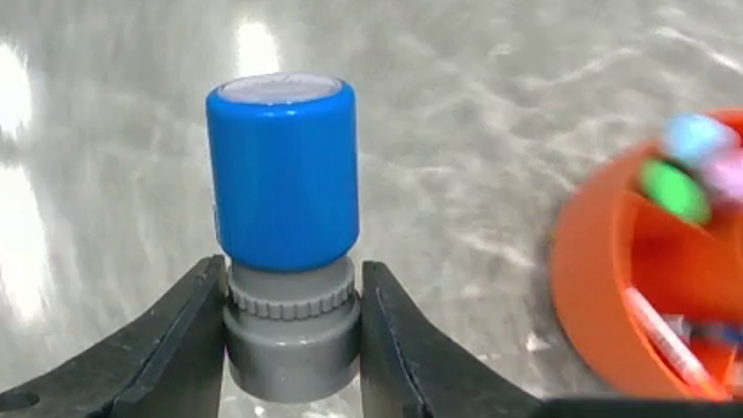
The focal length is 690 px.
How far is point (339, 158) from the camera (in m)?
0.12
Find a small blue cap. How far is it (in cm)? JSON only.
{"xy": [696, 137], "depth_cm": 29.3}
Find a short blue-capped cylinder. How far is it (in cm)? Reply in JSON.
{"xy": [281, 129], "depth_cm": 11.7}
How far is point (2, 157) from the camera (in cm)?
38.8
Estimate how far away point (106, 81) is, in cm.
40.3
